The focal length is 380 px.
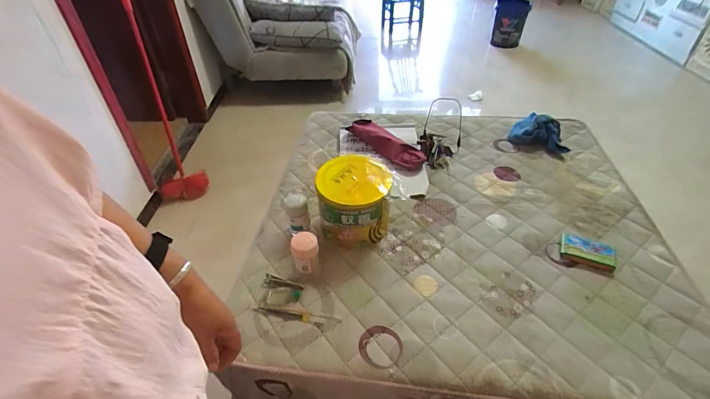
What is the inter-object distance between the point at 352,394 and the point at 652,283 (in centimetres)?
55.3

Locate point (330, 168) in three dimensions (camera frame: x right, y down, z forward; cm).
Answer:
(-5.0, -6.1, 75.1)

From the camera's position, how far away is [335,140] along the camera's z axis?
1060mm

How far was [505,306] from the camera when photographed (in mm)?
632

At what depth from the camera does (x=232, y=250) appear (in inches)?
91.45

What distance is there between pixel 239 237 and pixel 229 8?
1.51 m

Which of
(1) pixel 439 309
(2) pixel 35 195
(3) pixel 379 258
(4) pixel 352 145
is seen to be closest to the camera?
(2) pixel 35 195

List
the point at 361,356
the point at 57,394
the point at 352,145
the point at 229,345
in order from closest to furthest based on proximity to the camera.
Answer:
1. the point at 57,394
2. the point at 229,345
3. the point at 361,356
4. the point at 352,145

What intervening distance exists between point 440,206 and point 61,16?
1.56 meters

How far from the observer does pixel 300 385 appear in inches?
22.96

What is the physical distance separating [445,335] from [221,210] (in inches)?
81.52

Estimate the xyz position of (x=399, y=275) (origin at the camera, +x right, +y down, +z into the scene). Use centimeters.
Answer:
(8.1, 14.0, 69.0)

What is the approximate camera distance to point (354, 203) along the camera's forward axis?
676mm

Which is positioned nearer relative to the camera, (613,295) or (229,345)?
(229,345)

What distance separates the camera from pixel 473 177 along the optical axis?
0.90 metres

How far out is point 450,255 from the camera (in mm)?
719

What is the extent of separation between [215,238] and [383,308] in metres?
1.93

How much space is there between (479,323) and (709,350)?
0.33 metres

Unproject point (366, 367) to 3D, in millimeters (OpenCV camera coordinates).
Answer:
(17, 253, 565)

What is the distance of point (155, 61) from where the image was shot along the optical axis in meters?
2.46

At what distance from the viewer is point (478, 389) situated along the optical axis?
0.54 metres

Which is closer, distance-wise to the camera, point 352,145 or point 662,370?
point 662,370
